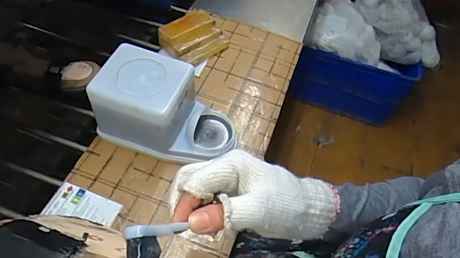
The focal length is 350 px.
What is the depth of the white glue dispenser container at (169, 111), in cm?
47.7
